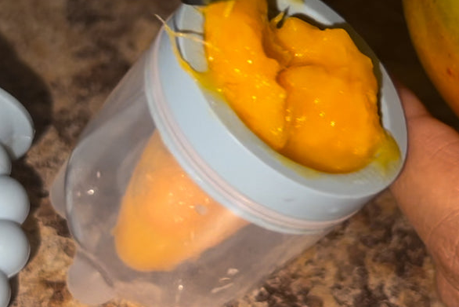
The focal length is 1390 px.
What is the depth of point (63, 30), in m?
0.304
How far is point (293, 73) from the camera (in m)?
0.231
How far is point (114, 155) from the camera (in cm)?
24.4
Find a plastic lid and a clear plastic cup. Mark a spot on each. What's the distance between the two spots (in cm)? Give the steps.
Plastic lid: pixel (242, 149), depth: about 21.4 cm
Clear plastic cup: pixel (201, 181), depth: about 22.2 cm
Gap across the image: about 0.9 cm
Depth gap = 22.2 - 21.4 = 0.8 cm
Straight-line distance = sqrt(gap across the image^2 + depth gap^2) = sqrt(0.9^2 + 0.8^2) = 1.2 cm
